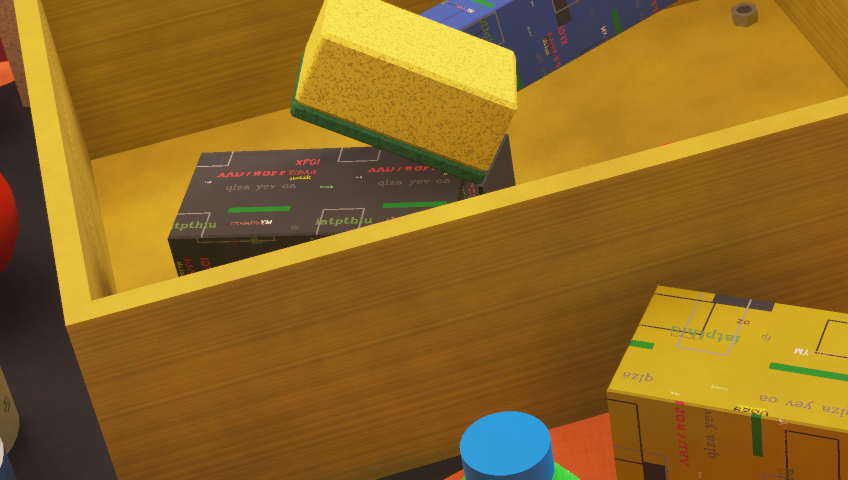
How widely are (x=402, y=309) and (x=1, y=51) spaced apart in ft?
2.459

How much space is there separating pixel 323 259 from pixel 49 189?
0.440 feet

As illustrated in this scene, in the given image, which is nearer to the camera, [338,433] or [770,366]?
[770,366]

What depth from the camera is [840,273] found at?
79.4cm

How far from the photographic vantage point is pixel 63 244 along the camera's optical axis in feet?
2.470

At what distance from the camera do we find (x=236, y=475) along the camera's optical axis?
77.5cm

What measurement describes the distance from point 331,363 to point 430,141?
10.8 centimetres

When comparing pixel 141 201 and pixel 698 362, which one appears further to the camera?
pixel 141 201

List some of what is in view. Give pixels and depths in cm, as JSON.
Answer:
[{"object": "nut", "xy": [744, 14], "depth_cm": 101.8}]

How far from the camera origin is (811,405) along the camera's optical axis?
0.690 metres

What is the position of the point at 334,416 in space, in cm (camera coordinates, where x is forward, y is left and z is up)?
(77.0, 3.6, -7.1)

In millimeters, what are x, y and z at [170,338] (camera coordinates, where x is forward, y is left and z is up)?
(727, 97, -38)

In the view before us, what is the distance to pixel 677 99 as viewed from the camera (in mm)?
977

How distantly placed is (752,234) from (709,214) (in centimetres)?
2.4

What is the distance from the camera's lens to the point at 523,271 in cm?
75.1

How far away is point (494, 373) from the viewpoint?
778 mm

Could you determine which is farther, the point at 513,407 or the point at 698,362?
the point at 513,407

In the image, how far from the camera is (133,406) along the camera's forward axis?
741 millimetres
